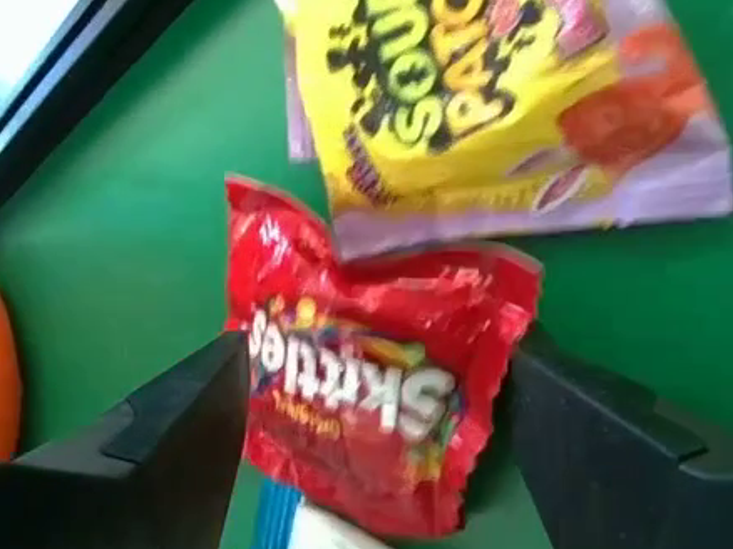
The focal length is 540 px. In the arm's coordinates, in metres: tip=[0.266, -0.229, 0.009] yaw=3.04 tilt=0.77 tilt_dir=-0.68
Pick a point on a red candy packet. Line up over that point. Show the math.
Red candy packet: pixel (369, 375)
Going straight down, the gripper lands at: (382, 349)
Gap right in the image ≈ -0.003 m
Gap up in the image ≈ -0.005 m
Image right, in the arm's axes = (cos(yaw), sin(yaw)) = (cos(3.04), sin(3.04)) = (-0.995, 0.101)
Image up, in the arm's axes = (-sin(yaw), cos(yaw)) = (-0.101, -0.995)
Move = gap right · image right + gap up · image up = -0.003 · (-0.995, 0.101) + (-0.005) · (-0.101, -0.995) = (0.003, 0.005) m
New position = tip + move = (0.266, -0.229) + (0.003, 0.005) = (0.269, -0.224) m
Distance to move = √(0.003² + 0.005²) = 0.006 m
Lined up before moving (within 0.02 m)? 0.006 < 0.02, so yes
